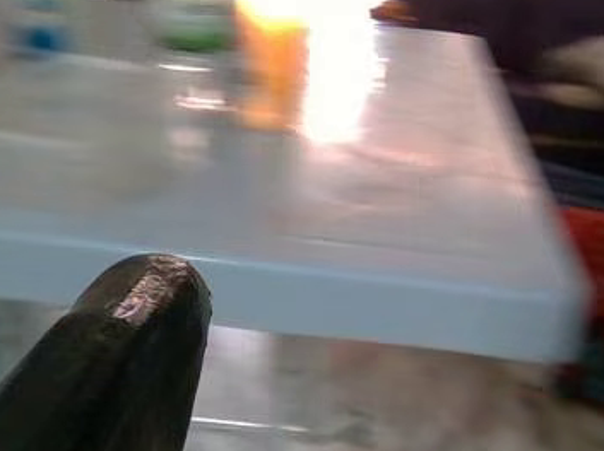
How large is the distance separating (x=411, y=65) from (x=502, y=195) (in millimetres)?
347

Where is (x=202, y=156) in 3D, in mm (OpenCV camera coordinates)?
(-63, -44, 458)

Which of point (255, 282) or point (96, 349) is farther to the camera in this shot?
point (255, 282)

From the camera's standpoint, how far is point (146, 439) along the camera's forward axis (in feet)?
0.251

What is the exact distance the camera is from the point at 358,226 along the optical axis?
0.381 metres

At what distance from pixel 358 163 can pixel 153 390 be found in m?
0.399

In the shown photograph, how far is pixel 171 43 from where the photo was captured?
54.1 centimetres

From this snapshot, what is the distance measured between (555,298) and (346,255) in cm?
10.5

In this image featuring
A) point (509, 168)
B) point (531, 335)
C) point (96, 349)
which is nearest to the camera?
point (96, 349)

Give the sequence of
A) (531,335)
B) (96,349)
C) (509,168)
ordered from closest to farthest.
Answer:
(96,349), (531,335), (509,168)

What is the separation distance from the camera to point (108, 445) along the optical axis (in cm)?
6.7

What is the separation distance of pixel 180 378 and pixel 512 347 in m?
0.282

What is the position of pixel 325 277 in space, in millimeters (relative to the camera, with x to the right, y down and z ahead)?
(12, 26, 338)

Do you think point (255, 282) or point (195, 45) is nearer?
point (255, 282)

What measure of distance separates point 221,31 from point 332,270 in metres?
0.262

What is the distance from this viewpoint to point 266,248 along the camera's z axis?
351 mm

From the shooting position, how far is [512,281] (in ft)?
1.103

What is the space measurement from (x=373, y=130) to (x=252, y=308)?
22.8 centimetres

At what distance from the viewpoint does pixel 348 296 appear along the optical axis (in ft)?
1.115

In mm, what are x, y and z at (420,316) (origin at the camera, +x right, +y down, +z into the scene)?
(59, 46, 340)

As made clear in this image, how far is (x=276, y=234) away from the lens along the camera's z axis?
36.5 centimetres

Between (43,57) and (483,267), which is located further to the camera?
(43,57)

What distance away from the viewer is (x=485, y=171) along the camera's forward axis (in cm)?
47.4
